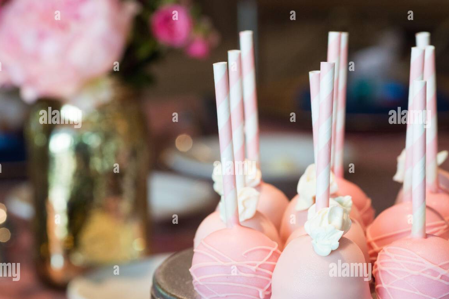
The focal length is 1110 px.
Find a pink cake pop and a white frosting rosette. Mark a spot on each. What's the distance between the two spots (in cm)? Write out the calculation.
Pink cake pop: at (321, 245), depth: about 49.9 cm
White frosting rosette: at (402, 160), depth: about 59.0 cm
Gap across the image: about 6.5 cm
Depth gap = 59.0 - 49.9 = 9.1 cm
Total distance = sqrt(gap across the image^2 + depth gap^2) = sqrt(6.5^2 + 9.1^2) = 11.2 cm
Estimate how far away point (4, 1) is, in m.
0.840
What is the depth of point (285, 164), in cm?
111.1
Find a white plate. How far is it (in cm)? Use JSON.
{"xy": [159, 196], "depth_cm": 104.9}
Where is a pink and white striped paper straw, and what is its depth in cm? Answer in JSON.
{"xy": [225, 143], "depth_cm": 51.7}
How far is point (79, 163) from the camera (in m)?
0.853
